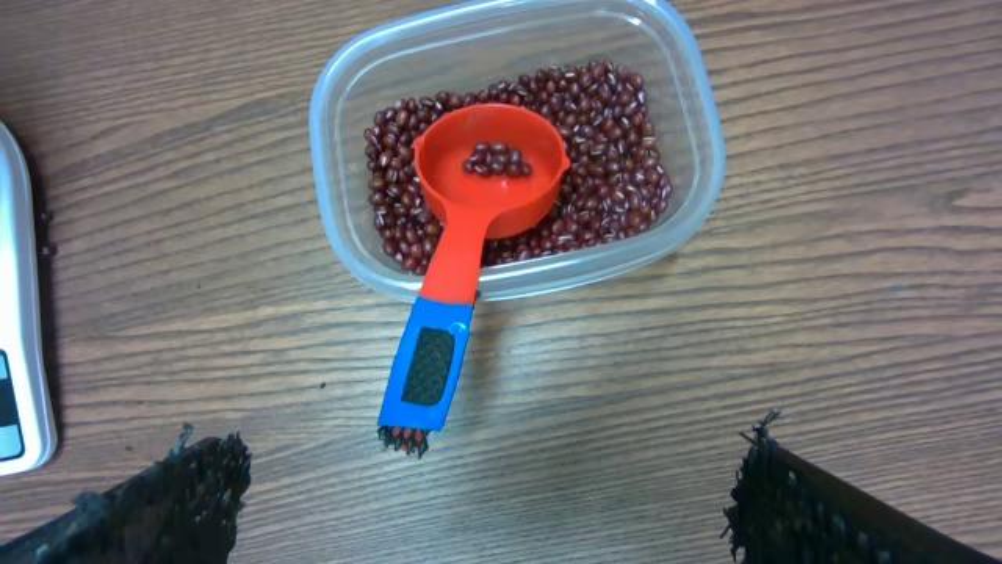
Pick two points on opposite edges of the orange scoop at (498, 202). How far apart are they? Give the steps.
True size ≈ 5.2 cm
Edges: (429, 205), (554, 200)
Size in the image = √((554 - 429)² + (205 - 200)²) = 125 px
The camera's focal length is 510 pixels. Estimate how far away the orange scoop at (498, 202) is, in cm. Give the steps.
Distance = focal length · true size / size in the image = 510 · 5.2 / 125 = 21.2 cm
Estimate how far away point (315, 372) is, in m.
0.263
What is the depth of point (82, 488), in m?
0.263
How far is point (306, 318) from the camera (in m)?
0.267
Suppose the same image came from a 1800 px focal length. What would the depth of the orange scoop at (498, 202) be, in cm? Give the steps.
Distance = focal length · true size / size in the image = 1800 · 5.2 / 125 = 74.9 cm
